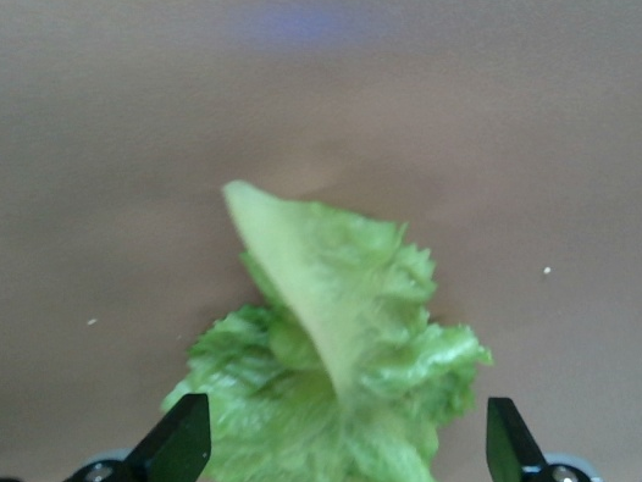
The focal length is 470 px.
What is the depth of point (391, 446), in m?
0.172
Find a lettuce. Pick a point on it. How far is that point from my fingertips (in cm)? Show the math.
Where the fingertips would meet: pixel (352, 407), depth ≈ 16.4 cm
Lettuce: pixel (333, 380), depth ≈ 14.1 cm
Forward = object depth - fingertip depth = 14.1 - 16.4 = -2.3 cm
Right of the fingertips ≈ -0.4 cm
Down from the fingertips ≈ -1.6 cm
Distance = sqrt(forward^2 + right^2 + down^2) = sqrt((-2.3)^2 + (-0.4)^2 + (-1.6)^2) = 2.8 cm
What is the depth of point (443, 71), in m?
0.132
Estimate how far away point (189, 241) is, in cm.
14.6
